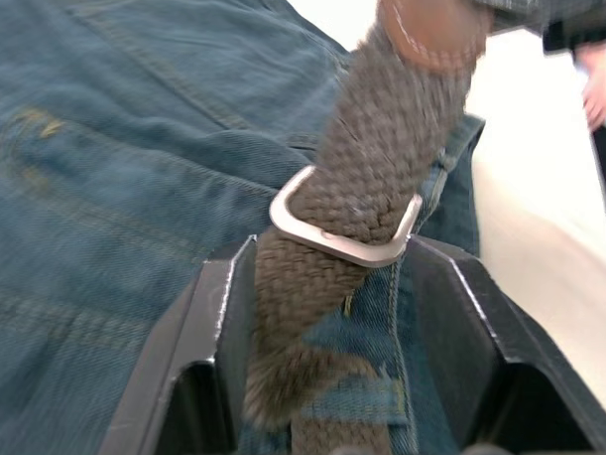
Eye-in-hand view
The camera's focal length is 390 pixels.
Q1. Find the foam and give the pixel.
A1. I can't tell, because I don't see any foam.

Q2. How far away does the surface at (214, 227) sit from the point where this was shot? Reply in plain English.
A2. Measured from the camera, the surface at (214, 227) is 0.162 meters away.

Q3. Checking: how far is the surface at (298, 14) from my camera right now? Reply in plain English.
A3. The estimated depth of the surface at (298, 14) from the camera is 0.315 meters.

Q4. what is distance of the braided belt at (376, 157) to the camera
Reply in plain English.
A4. The camera's distance to the braided belt at (376, 157) comes out to 0.103 meters.

